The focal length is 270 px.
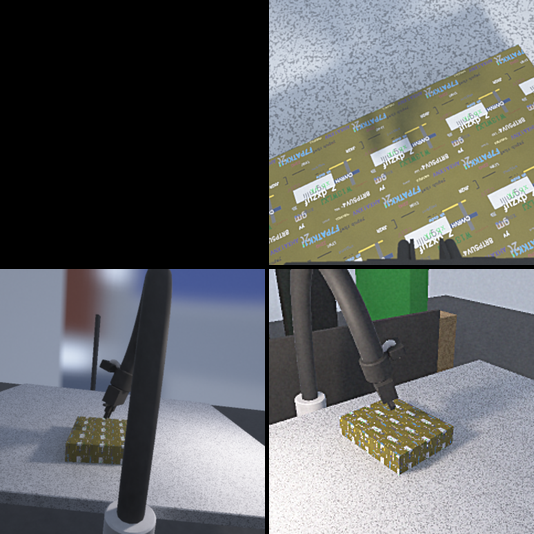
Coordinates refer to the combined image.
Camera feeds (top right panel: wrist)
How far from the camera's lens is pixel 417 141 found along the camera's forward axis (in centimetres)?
18.3

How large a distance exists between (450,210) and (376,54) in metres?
0.170

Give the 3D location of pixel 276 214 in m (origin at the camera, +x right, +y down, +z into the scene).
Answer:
(-0.081, 0.053, 0.180)

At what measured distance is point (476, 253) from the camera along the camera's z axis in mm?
157

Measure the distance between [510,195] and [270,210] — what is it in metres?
0.153

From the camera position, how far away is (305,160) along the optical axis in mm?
189

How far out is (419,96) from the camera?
0.634ft

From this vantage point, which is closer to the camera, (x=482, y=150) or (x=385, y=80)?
(x=482, y=150)

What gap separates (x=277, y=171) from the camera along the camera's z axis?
190 mm

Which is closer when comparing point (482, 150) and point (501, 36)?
point (482, 150)

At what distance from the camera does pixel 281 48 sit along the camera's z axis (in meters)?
0.288

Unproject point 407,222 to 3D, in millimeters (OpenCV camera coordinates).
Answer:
(4, 55, 168)

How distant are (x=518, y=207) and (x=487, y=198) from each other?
0.059 feet

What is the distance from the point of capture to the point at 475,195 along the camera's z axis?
0.549 ft

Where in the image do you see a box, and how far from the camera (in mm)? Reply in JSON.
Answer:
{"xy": [429, 176], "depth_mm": 175}

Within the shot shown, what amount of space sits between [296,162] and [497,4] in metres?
0.238

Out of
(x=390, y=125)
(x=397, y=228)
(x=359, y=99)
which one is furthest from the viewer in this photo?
(x=359, y=99)

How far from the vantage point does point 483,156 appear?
0.571ft
